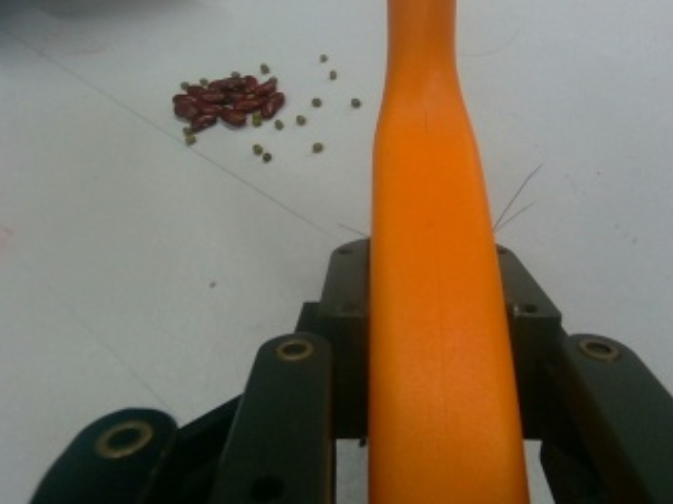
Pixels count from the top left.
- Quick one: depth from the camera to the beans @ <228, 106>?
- 25.6 centimeters, roughly.
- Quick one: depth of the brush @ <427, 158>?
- 9.3 centimeters, roughly.
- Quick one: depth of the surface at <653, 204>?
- 18.7 centimeters, roughly.
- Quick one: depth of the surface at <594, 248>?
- 18.0 centimeters, roughly.
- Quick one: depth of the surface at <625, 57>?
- 23.5 centimeters, roughly.
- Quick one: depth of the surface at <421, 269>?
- 8.0 centimeters, roughly.
